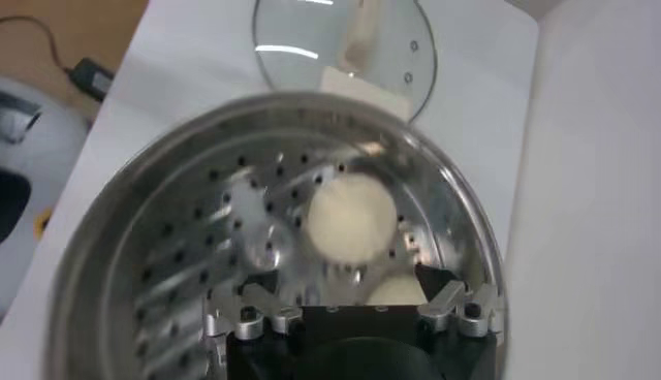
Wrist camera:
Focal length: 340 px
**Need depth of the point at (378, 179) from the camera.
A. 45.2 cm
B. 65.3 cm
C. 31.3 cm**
C.

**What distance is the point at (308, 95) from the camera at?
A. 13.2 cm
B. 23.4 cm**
B.

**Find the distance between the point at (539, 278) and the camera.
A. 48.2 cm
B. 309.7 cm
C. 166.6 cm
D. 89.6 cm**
A.

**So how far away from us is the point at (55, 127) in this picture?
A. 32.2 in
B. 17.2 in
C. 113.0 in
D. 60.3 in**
A.

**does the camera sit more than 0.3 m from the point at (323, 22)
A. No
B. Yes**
B.

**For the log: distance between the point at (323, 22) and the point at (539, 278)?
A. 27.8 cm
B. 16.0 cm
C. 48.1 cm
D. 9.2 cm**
C.

